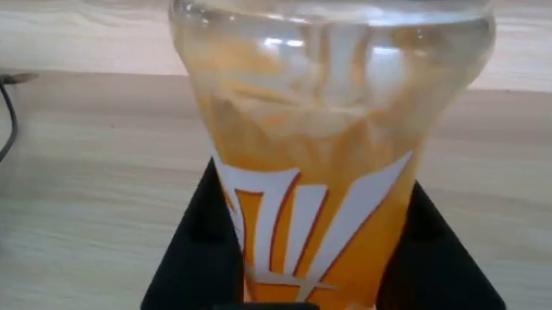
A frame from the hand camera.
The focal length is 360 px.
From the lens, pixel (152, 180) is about 11 in away.
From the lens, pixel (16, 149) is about 13 in away.
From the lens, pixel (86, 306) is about 8 in away.
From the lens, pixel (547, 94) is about 16 in away.
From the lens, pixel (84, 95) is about 18 in away.
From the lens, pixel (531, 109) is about 15 in away.
